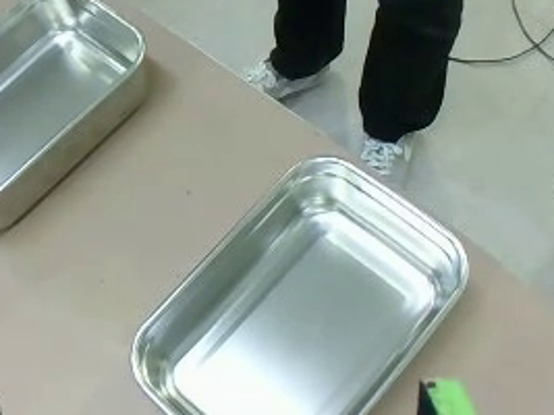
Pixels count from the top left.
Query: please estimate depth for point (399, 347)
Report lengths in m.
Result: 0.46 meters.
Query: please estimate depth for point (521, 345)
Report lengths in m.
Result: 0.46 meters.
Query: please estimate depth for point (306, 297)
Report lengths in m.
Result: 0.48 meters.
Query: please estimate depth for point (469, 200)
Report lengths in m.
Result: 1.50 meters.
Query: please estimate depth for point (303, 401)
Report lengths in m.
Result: 0.45 meters.
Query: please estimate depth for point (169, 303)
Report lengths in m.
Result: 0.43 meters.
